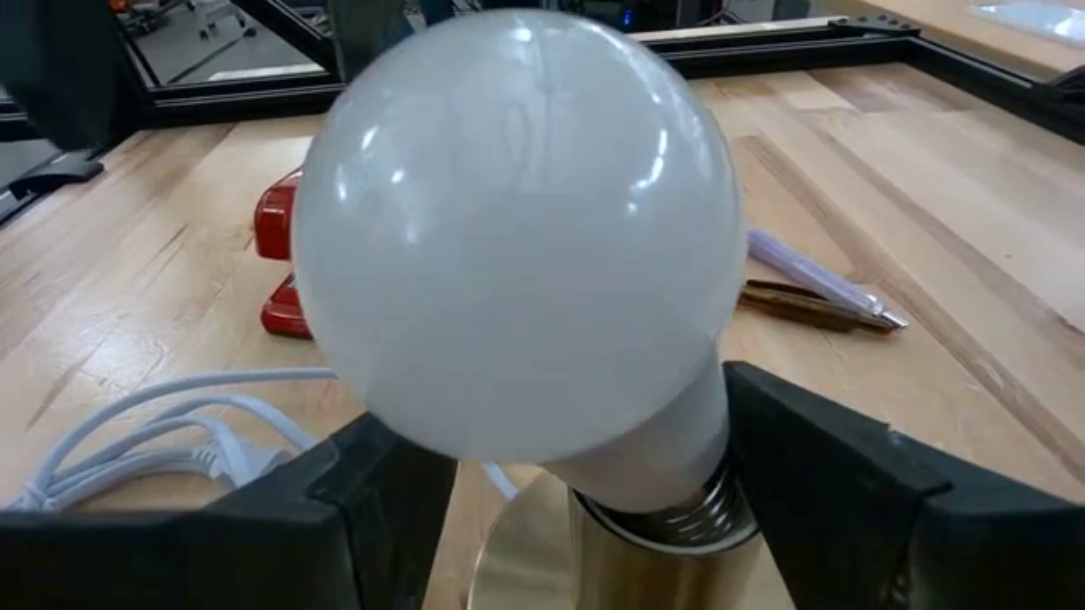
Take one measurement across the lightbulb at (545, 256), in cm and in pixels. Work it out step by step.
Actual size ≈ 5.1 cm
Endpoints: (294, 230), (741, 277)
Size in pixels = √((741 - 294)² + (277 - 230)²) = 449 px
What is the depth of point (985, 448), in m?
0.189
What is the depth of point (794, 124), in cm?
41.7
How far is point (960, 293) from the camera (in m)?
0.253
